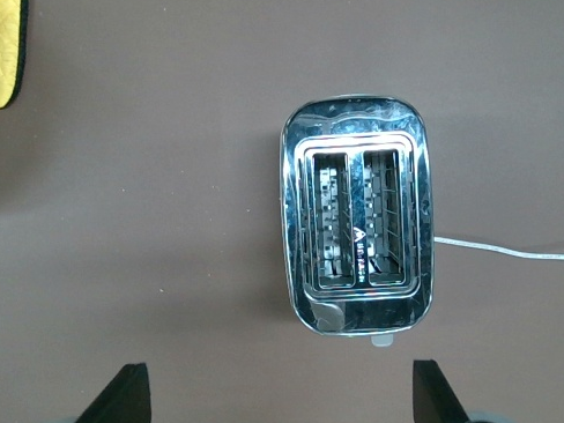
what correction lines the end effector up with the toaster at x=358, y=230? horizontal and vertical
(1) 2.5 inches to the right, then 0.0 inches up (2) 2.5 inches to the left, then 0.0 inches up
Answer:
1
